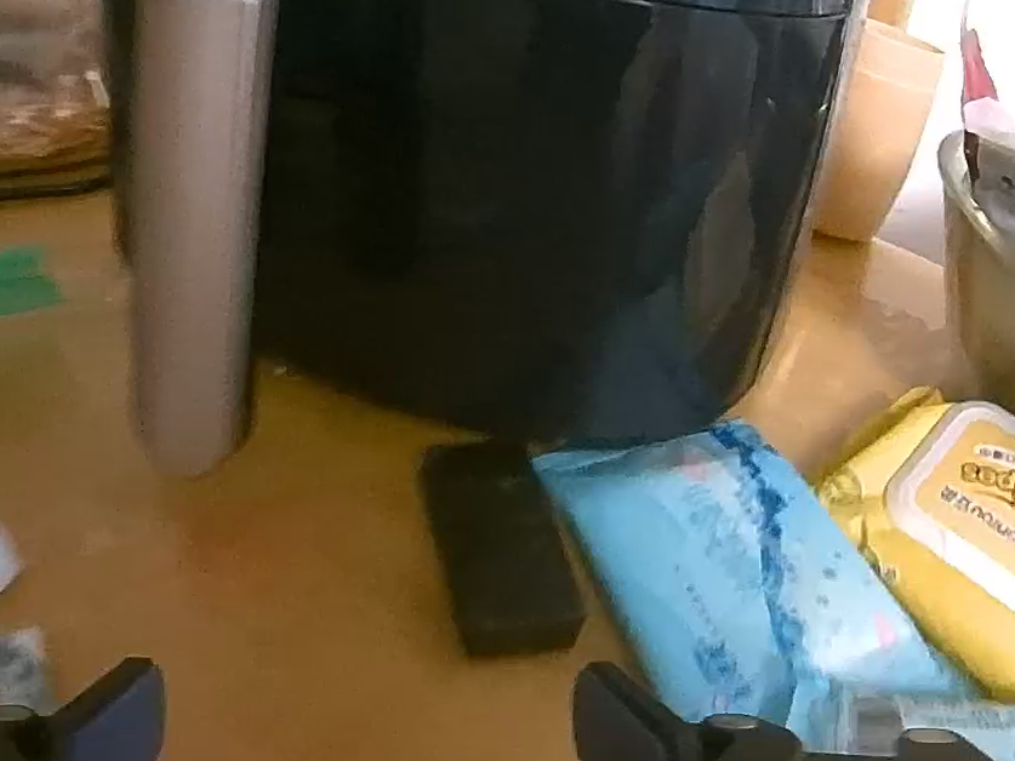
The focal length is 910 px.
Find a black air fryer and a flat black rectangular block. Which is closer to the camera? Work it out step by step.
Black air fryer: pixel (506, 41), depth ≈ 20.2 cm
Flat black rectangular block: pixel (502, 556), depth ≈ 25.0 cm
Compare the depths: 20.2 < 25.0
Answer: black air fryer
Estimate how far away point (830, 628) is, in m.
0.21
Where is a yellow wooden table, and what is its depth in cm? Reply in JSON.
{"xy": [288, 708], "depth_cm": 22.4}
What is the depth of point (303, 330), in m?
0.29
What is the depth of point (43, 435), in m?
0.29
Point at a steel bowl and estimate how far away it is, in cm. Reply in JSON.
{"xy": [991, 247], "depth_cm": 23.4}
